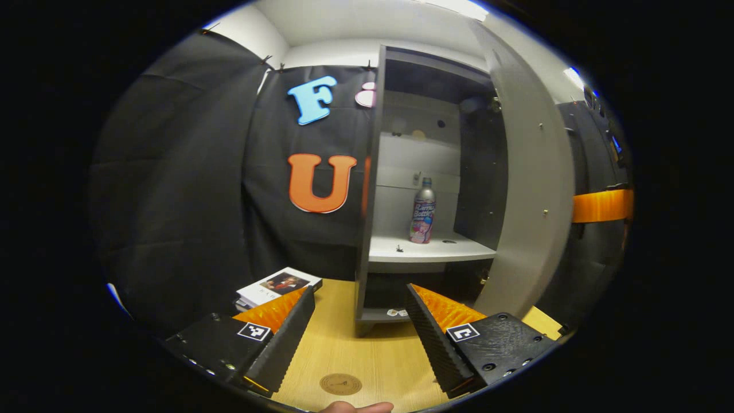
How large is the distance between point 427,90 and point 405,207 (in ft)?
1.687

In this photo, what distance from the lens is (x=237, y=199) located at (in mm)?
682

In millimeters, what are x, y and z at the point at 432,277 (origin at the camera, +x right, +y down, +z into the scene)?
(241, 288, 595)

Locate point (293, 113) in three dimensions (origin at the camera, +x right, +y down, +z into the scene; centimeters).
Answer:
(-36.8, -54.8, 76.2)

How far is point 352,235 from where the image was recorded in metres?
0.799

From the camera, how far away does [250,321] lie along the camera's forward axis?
73 millimetres

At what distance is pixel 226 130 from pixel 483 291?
1150 millimetres

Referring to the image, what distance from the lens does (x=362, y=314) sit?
383mm

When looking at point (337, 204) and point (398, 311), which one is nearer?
point (398, 311)

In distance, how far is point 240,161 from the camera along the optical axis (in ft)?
2.225

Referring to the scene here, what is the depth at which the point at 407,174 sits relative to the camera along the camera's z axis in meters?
0.624

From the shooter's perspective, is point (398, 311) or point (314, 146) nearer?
point (398, 311)

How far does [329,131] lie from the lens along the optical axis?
30.76 inches

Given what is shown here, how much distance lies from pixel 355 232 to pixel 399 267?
0.895 feet

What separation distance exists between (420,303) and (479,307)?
0.455 m

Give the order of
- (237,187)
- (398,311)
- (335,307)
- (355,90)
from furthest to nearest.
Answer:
(355,90) → (237,187) → (335,307) → (398,311)

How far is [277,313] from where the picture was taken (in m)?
0.091

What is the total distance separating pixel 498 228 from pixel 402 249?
27.0 centimetres

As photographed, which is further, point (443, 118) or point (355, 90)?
point (355, 90)

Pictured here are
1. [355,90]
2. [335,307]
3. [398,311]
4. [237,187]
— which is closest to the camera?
[398,311]

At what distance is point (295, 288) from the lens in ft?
1.587

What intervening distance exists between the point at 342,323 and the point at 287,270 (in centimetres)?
29.1

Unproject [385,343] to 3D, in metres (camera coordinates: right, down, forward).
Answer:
(0.055, 0.439, 0.390)
